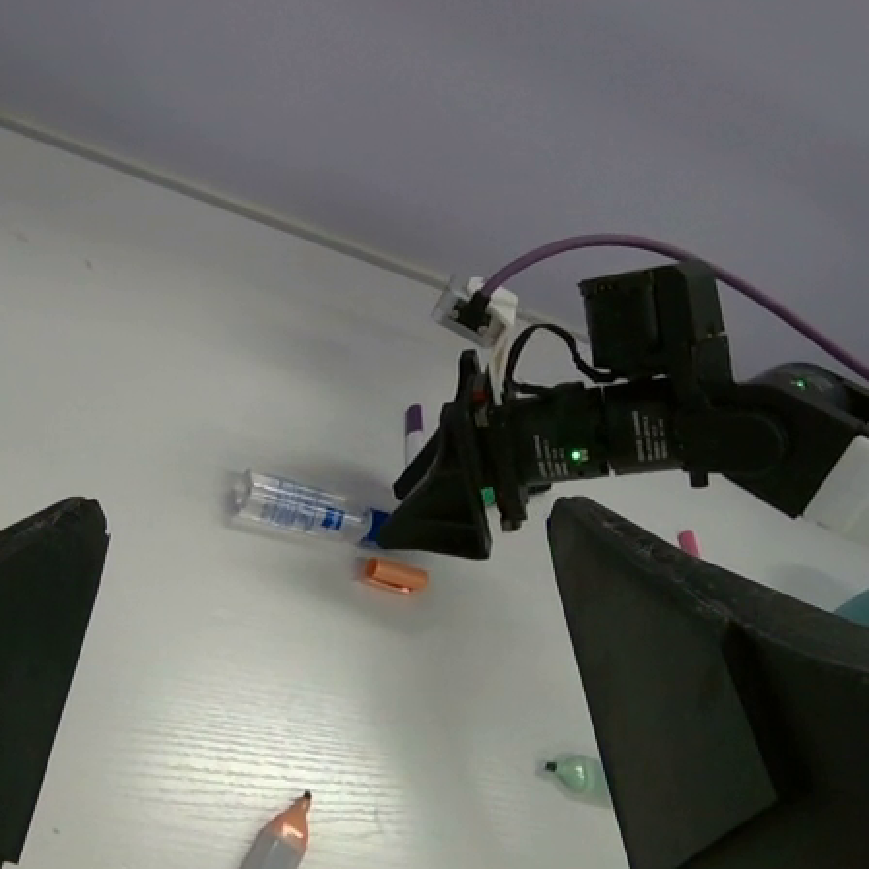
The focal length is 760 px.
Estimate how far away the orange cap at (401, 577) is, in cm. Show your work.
Real span ≈ 4.3 cm
Opposite edges: (366, 568), (426, 584)
Apparent span = √((426 − 366)² + (584 − 568)²) = 62 px
Distance from the camera = focal length × real span ÷ apparent span = 760 × 4.3 ÷ 62 = 52.7 cm
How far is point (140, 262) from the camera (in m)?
0.615
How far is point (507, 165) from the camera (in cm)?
71.9
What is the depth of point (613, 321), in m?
0.421
